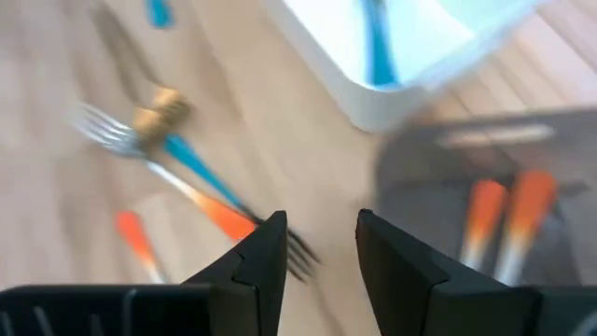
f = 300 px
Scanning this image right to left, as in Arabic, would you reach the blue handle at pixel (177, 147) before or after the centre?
After.
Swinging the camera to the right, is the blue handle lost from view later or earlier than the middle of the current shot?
Earlier.
